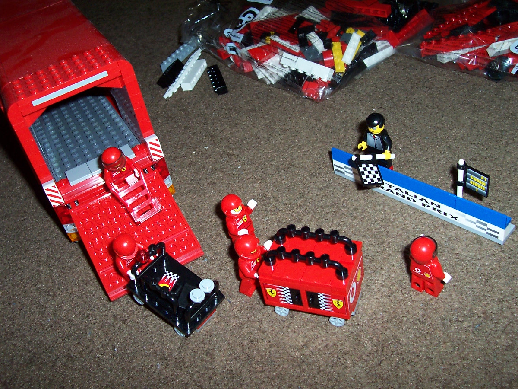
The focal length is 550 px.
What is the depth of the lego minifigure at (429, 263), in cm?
30.4
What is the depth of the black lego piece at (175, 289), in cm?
32.0
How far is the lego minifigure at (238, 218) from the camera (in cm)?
35.4
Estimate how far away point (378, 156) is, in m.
0.360
